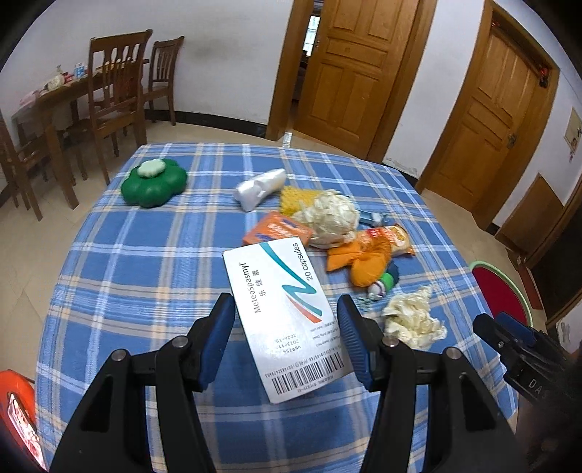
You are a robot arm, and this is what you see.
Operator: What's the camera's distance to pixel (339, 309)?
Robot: 113 mm
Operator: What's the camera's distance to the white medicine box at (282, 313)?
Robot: 111 mm
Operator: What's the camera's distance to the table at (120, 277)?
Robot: 171 mm
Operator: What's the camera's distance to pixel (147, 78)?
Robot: 1449 mm
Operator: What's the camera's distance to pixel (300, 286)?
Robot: 121 mm
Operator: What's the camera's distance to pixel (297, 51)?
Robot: 1260 mm
